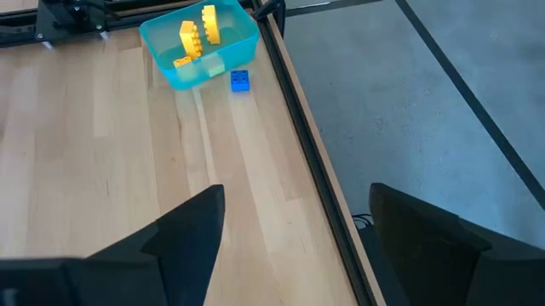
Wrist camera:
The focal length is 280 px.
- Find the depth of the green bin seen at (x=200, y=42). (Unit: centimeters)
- 52.3 cm.
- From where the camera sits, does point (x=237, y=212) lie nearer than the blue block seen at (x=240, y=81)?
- Yes.
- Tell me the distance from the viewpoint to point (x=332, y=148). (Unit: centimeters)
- 132.4 cm.
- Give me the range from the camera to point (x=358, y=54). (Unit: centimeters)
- 156.5 cm.
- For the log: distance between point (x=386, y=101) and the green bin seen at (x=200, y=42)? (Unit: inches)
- 46.3 in.
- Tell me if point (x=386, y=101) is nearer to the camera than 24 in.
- No.
